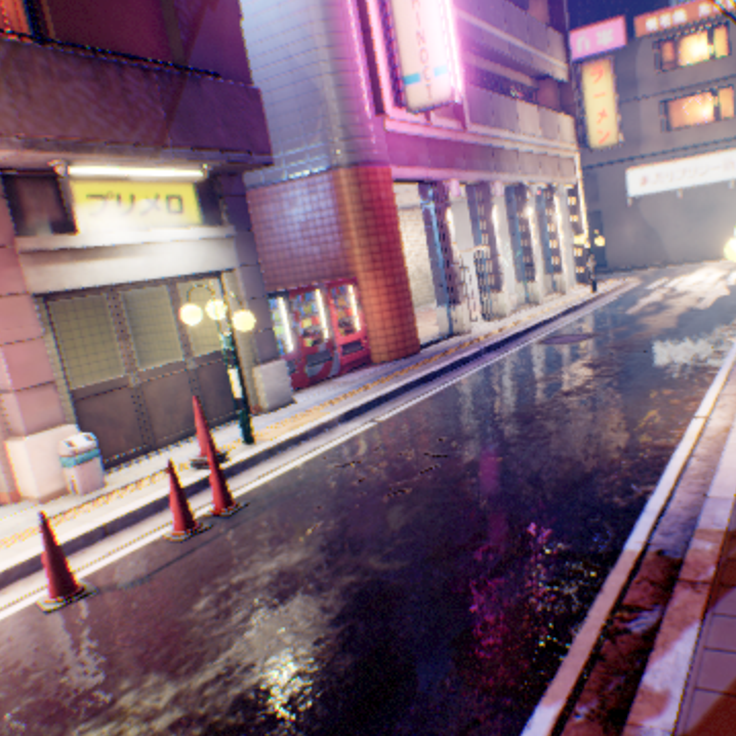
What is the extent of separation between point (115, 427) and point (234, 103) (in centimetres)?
525

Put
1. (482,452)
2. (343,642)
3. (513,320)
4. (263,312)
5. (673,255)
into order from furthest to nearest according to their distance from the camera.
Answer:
(673,255) → (513,320) → (263,312) → (482,452) → (343,642)

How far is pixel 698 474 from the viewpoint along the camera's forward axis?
241 inches

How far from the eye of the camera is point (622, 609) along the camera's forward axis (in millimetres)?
4258

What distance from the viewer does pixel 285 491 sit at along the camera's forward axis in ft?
27.5

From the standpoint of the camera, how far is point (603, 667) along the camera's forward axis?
3.75 m

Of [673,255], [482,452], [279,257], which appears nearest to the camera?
[482,452]

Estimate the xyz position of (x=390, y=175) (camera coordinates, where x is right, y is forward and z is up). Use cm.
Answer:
(65, 1558, 453)

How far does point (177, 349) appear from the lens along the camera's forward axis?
1334 centimetres

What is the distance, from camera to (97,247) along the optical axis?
990cm

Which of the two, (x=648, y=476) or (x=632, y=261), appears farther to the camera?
(x=632, y=261)

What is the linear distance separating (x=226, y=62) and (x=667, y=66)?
1196 inches

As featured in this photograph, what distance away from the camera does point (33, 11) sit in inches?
394

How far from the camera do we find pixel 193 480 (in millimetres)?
8867

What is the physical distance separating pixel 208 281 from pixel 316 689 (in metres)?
9.22

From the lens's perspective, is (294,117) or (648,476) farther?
(294,117)

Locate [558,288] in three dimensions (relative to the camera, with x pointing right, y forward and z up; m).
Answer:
(7.62, 24.96, 3.15)

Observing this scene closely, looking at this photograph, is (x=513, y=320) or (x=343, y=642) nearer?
(x=343, y=642)

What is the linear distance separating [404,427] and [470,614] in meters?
5.66

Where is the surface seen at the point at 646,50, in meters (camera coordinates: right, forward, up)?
(14.74, 32.51, 16.73)

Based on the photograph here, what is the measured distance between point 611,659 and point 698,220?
114 ft

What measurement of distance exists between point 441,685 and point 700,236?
35.0m

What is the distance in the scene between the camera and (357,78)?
48.8 feet
